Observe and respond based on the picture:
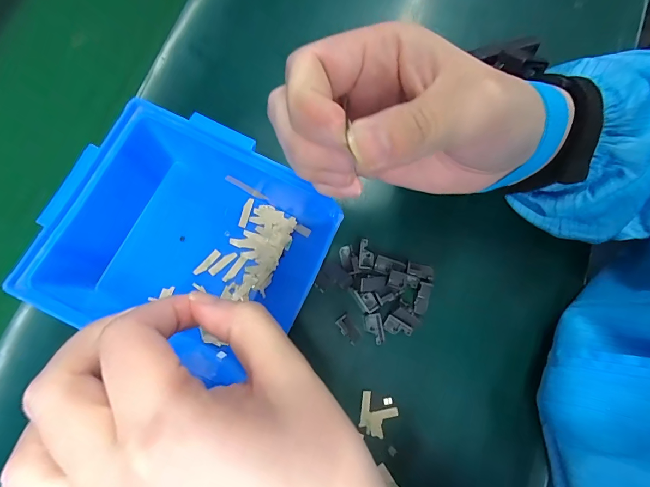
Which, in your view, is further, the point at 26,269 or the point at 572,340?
the point at 572,340

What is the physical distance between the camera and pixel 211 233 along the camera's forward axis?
0.249m

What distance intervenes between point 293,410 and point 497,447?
197 mm

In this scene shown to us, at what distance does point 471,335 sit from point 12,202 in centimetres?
61.4

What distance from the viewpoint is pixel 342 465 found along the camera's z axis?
0.390ft

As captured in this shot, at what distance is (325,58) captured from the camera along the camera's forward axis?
12.9 centimetres

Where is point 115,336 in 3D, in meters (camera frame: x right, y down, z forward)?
(-0.069, 0.031, 0.116)

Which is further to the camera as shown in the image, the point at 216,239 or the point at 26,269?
the point at 216,239

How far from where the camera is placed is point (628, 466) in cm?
16.9

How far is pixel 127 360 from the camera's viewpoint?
0.356 ft

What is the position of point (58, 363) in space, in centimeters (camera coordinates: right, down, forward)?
(-9.2, 4.1, 12.2)

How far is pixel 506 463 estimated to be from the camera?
0.239 m

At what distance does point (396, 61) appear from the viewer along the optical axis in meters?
0.137

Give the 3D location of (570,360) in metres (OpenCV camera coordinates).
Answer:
(0.147, 0.070, 0.212)

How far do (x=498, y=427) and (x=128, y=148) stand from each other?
0.994 feet

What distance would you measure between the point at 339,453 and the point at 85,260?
186mm

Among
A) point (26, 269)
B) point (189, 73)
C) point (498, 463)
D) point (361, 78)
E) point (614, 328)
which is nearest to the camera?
point (361, 78)

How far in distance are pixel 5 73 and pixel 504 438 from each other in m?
0.701

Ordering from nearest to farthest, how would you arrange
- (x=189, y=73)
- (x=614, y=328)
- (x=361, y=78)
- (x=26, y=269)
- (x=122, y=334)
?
(x=122, y=334), (x=361, y=78), (x=26, y=269), (x=614, y=328), (x=189, y=73)

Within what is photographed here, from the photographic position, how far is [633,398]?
0.184 m

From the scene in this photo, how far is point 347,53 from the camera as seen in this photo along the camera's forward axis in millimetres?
132

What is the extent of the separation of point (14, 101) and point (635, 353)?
0.721m

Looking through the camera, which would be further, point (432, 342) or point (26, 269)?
point (432, 342)
